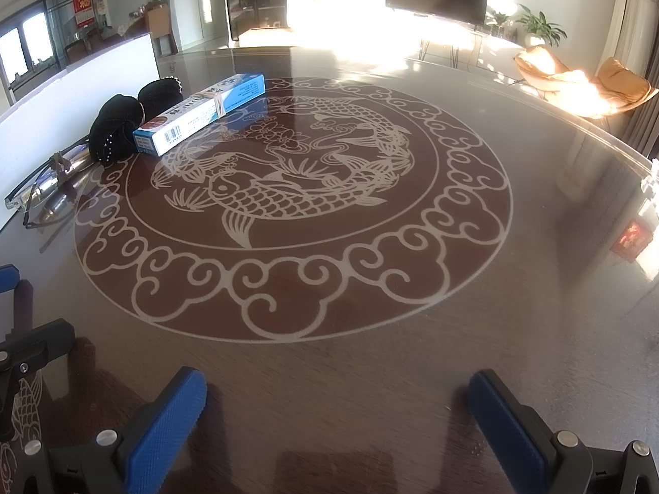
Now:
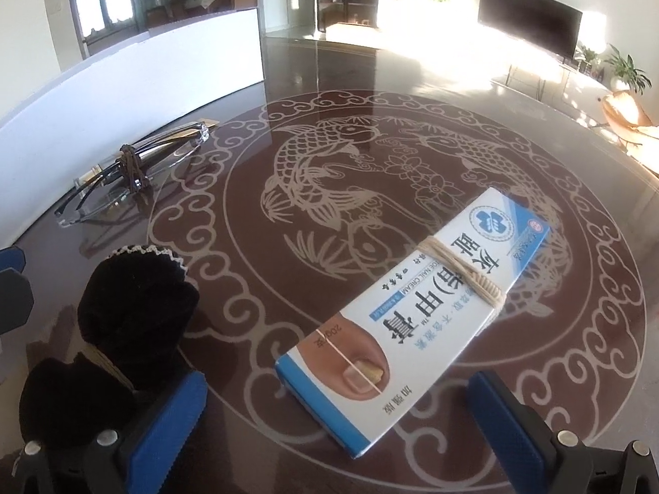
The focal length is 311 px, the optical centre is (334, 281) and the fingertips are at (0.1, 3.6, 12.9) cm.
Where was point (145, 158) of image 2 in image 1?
[70, 170]
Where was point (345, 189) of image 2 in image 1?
[212, 156]
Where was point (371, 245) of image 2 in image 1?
[224, 186]
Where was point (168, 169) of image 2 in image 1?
[88, 176]
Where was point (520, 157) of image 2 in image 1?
[376, 102]
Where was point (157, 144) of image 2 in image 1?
[79, 159]
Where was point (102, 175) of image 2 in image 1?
[38, 189]
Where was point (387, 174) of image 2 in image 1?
[246, 138]
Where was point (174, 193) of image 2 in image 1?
[92, 189]
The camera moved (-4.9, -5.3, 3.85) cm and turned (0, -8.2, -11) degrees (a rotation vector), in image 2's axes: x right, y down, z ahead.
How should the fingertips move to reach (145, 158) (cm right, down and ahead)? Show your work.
In image 1: (70, 170)
Lens distortion: too large to triangulate
Depth ≈ 18.9 cm
Right of the camera ≈ -14.2 cm
Down from the camera ≈ -9.3 cm
From the fingertips = (right, down, depth) - fingertips = (-14.2, -9.3, 18.9) - (0.1, 3.6, 12.9) = (-14.3, -12.9, 6.0) cm
Would closing now pinch that exact spot? no
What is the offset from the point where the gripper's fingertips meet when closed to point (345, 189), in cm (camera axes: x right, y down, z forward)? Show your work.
In image 1: (212, 156)
Lens distortion: too large to triangulate
Depth ≈ 18.0 cm
Right of the camera ≈ 0.7 cm
Down from the camera ≈ -5.5 cm
From the fingertips = (right, down, depth) - fingertips = (0.7, -5.5, 18.0) - (0.1, 3.6, 12.9) = (0.6, -9.1, 5.1) cm
Would closing now pinch that exact spot? no
